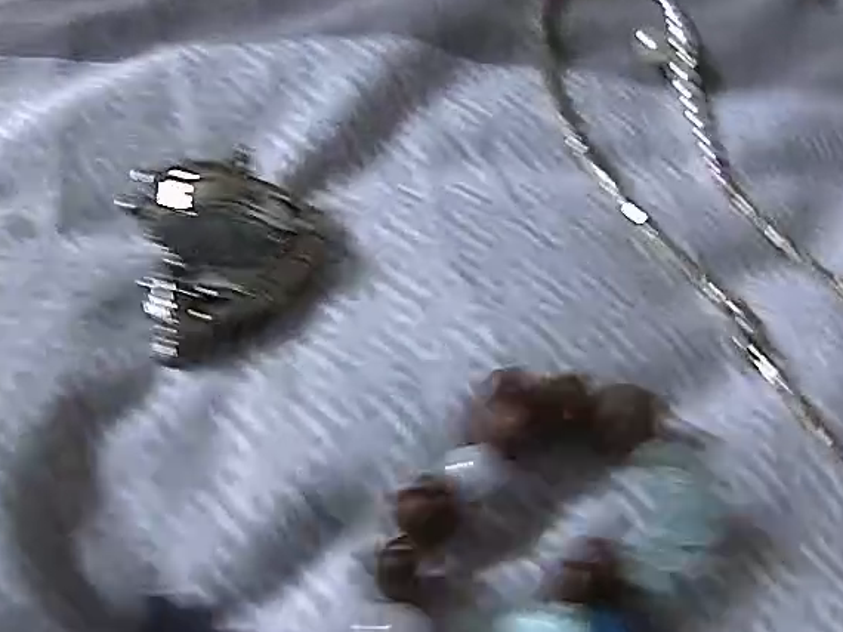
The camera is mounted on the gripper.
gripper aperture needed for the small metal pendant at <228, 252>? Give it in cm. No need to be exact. 3 cm
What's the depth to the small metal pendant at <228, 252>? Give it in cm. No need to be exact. 15 cm
